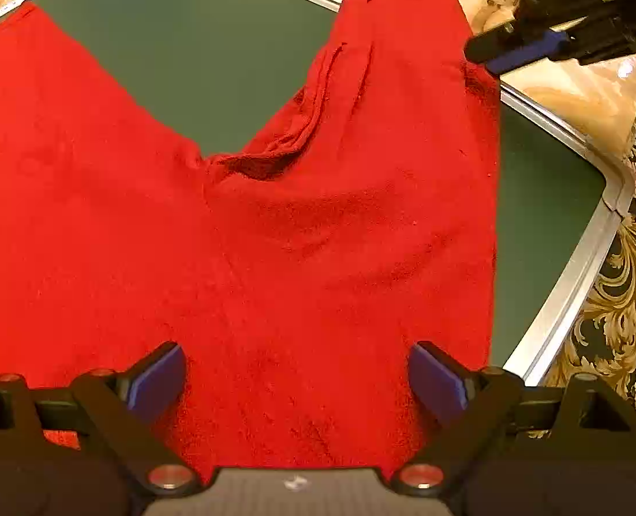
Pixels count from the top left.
[request] Relative to the point at (209, 421), how far back does the point at (209, 66) sit? [inches]
[reply] by 4.3 in
[request] how far away is the point at (247, 309) from the camera in this shot
[inches]
[reply] Its depth is about 6.6 in.
[request] What is the depth value of the point at (261, 403)? [inches]
[reply] Depth: 5.9 in.
[request] Are the camera and the point at (261, 26) separated by more than 16 in? Reply YES or NO.
[reply] NO
[request] Any idea how far the point at (209, 66) is from the point at (247, 309)? [inches]
[reply] They're about 6.9 in apart.
[request] What's the range from the camera to the point at (95, 134)? [inches]
[reply] Roughly 8.6 in from the viewpoint.
[request] What is the true 3D distance from the point at (209, 421) to the point at (261, 403)? [inches]
[reply] Estimated: 0.8 in.
[request] In three-dimensional space, how far apart are the point at (261, 26) and the point at (244, 3)? [inches]
[reply] About 1.9 in.
